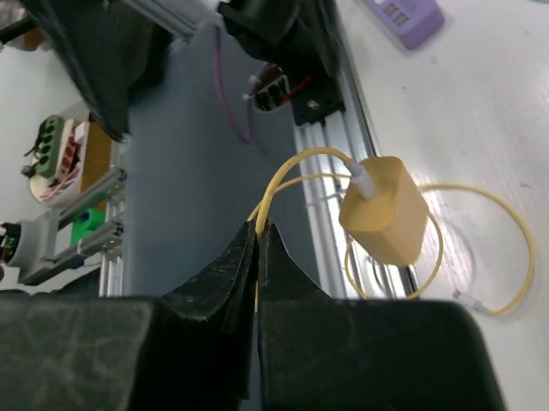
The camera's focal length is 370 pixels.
what is distance between the purple power strip at (412, 14) and the small yellow plug at (386, 222)
[A] 0.318 meters [B] 0.455 meters
Answer: A
The small yellow plug and the purple power strip: which is further from the camera?
[A] the purple power strip [B] the small yellow plug
Answer: A
For a 0.03 meters opening, is the small yellow plug narrow enough?
[A] Yes [B] No
Answer: B
